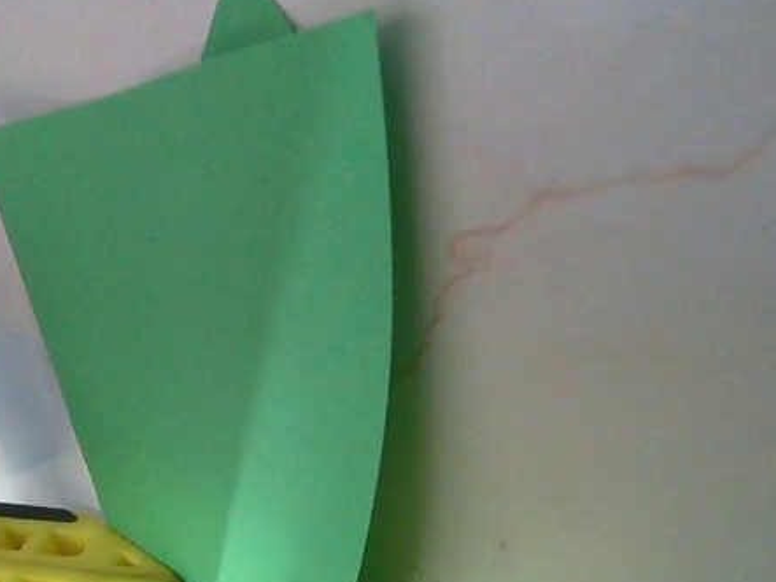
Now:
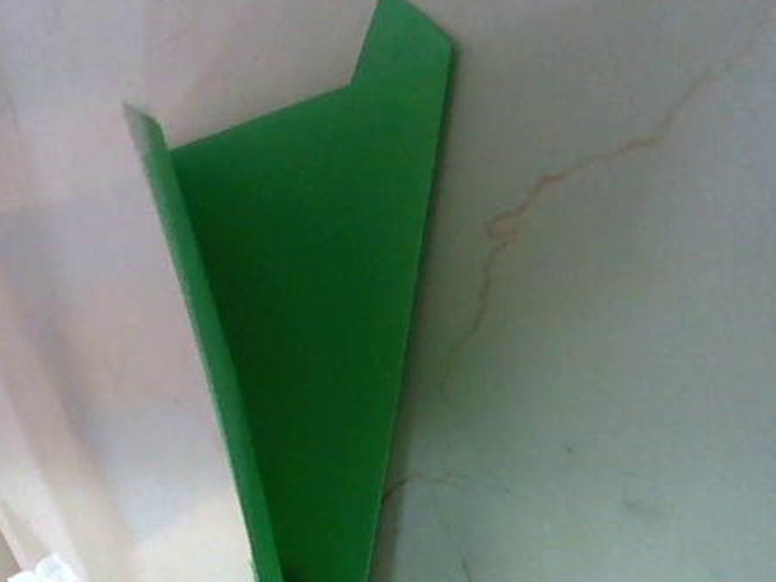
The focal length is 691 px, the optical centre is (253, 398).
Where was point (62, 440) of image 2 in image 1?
out of view
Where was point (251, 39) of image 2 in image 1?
out of view
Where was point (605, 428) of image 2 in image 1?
[554, 532]
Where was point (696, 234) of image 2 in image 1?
[752, 320]
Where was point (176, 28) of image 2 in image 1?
out of view
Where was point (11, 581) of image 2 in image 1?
out of view
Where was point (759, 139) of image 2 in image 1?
out of view
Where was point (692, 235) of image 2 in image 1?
[746, 322]
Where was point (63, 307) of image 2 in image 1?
out of view
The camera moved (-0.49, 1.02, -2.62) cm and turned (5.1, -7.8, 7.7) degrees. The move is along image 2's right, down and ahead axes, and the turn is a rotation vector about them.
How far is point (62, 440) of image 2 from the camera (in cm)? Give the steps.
Match in image 1: out of view, so can't triangulate
Depth ≈ 32.7 cm
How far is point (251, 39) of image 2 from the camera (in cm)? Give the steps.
Match in image 1: out of view, so can't triangulate
Depth ≈ 10.8 cm
